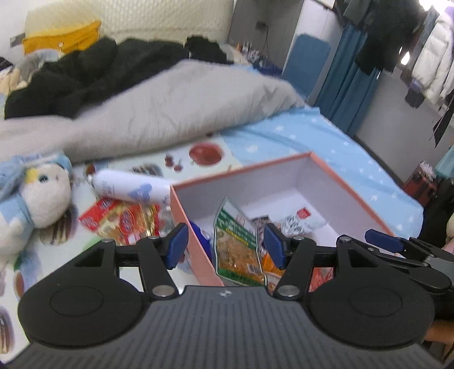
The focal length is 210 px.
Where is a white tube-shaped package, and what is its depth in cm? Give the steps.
Location: (130, 191)
Opposite edges: (127, 201), (132, 172)
Size in pixels = √((132 - 127)² + (201 - 172)²) = 29 px
Physical size ≈ 5.8 cm
Distance from the camera = focal length × physical size / size in pixels = 210 × 5.8 / 29 = 42.0 cm
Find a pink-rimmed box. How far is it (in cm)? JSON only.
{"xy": [325, 191], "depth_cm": 45.7}
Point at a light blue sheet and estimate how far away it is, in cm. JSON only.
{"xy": [340, 148], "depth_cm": 77.3}
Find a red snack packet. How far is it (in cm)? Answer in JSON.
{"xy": [119, 221], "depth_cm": 37.7}
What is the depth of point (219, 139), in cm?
62.5
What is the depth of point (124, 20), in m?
1.171
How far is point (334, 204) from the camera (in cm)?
44.0
